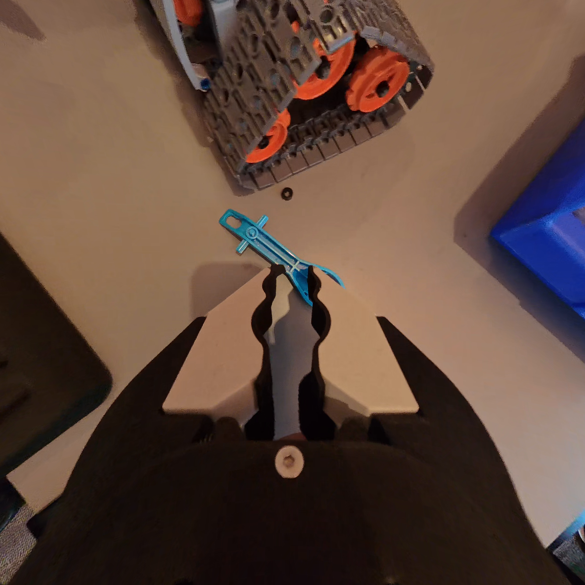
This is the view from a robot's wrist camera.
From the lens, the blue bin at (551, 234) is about 12.2 centimetres away.
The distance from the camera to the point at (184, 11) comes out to 10.8 centimetres.
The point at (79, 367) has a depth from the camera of 13.9 centimetres.
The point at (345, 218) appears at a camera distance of 16.7 centimetres.
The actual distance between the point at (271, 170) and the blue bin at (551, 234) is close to 15.6 centimetres.
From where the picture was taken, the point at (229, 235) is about 16.1 centimetres away.
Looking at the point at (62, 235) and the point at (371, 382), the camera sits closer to the point at (371, 382).
